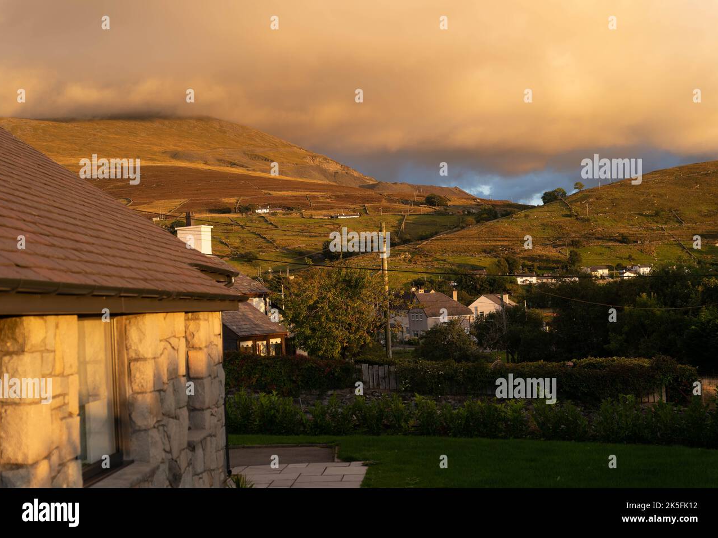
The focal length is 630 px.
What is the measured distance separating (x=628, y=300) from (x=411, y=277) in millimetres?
39792

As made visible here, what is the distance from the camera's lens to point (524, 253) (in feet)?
222

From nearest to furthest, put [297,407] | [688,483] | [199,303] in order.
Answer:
[199,303]
[688,483]
[297,407]

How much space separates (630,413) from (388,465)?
6857 mm

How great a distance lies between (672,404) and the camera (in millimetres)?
16067

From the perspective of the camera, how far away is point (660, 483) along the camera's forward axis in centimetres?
1025

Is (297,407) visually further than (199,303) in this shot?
Yes

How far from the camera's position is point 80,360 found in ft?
18.4

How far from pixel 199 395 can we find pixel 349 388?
15022 millimetres

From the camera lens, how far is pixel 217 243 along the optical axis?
6061 cm

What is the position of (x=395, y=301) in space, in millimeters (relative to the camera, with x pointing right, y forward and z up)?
(1946, 33872, -1779)

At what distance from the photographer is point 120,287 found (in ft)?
16.9

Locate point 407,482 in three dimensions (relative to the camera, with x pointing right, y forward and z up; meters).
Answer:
(0.86, 11.08, -3.76)

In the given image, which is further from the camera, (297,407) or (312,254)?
(312,254)

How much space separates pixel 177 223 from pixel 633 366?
3581cm

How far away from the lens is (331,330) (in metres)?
31.7

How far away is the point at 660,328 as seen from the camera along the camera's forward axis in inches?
1100

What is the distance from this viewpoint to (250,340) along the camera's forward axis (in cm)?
2958

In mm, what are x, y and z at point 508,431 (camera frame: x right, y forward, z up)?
(3947, 16588, -4312)

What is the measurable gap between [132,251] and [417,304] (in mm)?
59173

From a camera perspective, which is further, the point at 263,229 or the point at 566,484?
the point at 263,229

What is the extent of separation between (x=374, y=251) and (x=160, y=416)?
51.2 metres
